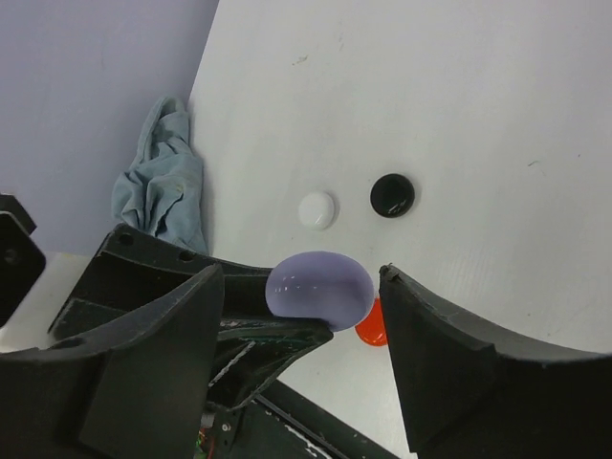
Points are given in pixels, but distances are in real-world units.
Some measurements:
Q: How far does pixel (69, 242) sit from pixel (399, 80)? Reply in plain English.
A: About 23.8 inches.
Q: Can you see whether pixel (577, 255) or pixel (399, 80) is farther from the camera? Reply in plain English.
A: It would be pixel (399, 80).
Q: i need the depth for pixel (42, 164)
Reply in plain English.
A: The camera is 23.6 inches from pixel (42, 164).
